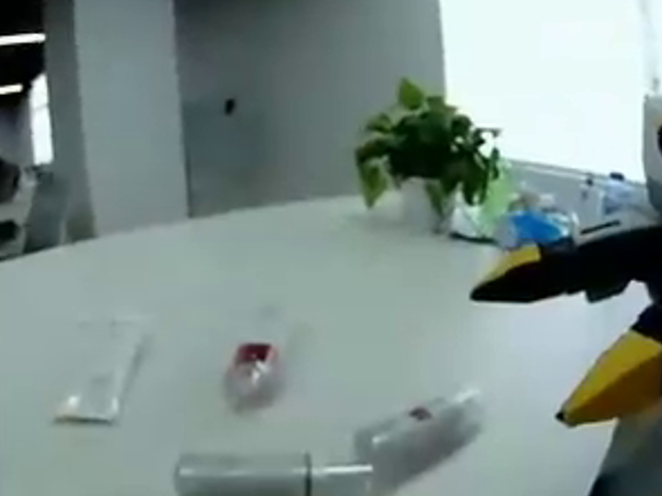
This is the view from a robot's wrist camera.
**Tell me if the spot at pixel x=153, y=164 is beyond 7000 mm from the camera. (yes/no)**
No.

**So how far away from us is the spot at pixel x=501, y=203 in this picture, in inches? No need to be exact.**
Approximately 50 in.

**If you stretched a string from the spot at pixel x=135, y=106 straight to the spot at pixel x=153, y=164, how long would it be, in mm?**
It's about 412 mm.

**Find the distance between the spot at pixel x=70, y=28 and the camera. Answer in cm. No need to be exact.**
245 cm.

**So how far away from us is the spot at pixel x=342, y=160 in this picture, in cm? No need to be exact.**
Around 302 cm.

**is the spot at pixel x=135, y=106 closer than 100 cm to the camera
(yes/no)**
No.

